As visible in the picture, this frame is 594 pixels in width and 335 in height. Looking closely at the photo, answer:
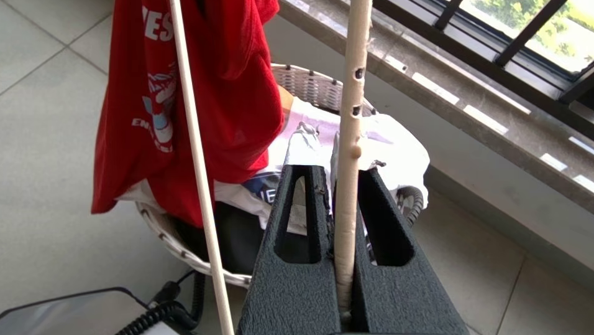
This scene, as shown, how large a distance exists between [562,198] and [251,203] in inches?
24.24

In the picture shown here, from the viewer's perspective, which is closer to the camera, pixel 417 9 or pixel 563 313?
pixel 417 9

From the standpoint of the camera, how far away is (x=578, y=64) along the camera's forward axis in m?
0.748

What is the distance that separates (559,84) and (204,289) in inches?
30.63

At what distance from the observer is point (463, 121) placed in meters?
0.759

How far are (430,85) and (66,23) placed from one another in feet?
2.996

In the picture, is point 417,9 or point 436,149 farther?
point 436,149

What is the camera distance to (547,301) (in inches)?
36.01

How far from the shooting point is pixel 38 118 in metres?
0.900

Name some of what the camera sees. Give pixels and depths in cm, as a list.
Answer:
- laundry basket [322, 91]: 66.5 cm

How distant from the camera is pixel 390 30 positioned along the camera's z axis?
0.811 meters

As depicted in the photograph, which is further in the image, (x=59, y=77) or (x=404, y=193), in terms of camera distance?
(x=59, y=77)

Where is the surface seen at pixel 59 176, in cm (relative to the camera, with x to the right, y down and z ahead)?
(-50.9, 1.9, 85.4)

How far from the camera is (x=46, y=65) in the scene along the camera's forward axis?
0.959 meters

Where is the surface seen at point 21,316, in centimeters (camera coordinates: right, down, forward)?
(-36.7, 19.8, 53.4)

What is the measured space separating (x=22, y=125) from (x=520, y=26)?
1.047m

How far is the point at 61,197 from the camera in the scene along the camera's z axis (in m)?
0.837

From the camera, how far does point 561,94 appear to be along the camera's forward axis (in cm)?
71.8
